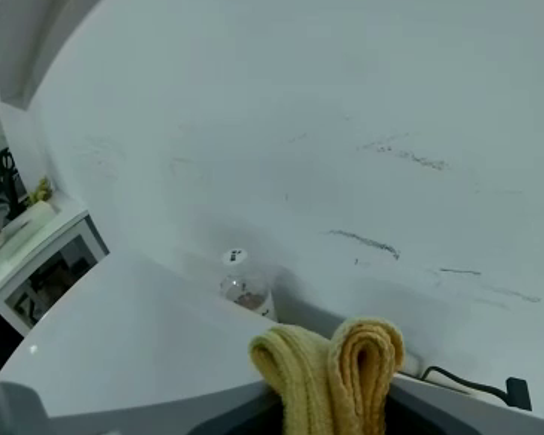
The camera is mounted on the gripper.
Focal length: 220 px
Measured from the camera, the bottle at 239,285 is 281 mm away.
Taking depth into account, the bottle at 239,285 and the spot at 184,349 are 142 mm apart.
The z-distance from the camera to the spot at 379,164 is 180 mm.
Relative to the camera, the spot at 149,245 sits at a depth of 615 mm.
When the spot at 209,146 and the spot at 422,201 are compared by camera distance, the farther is the spot at 209,146.
